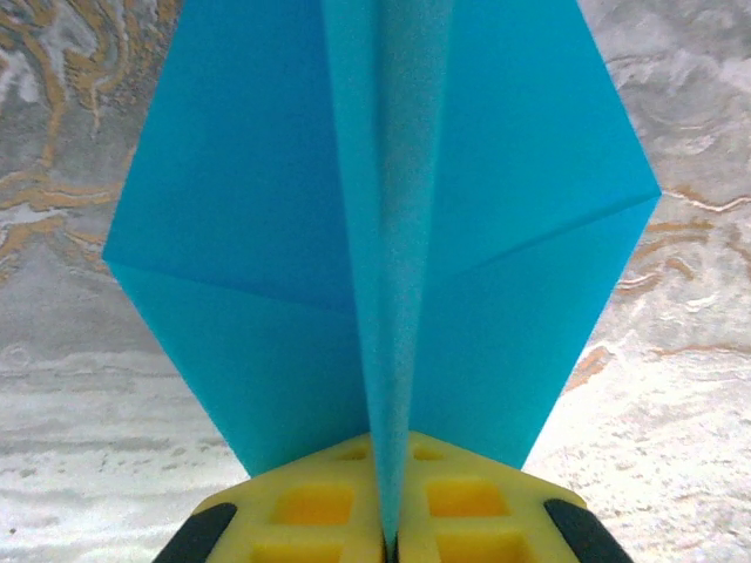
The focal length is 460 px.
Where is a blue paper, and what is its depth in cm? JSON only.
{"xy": [300, 287], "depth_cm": 7.4}
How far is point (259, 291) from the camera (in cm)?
7.3
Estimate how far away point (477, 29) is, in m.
0.07
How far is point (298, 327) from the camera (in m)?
0.08
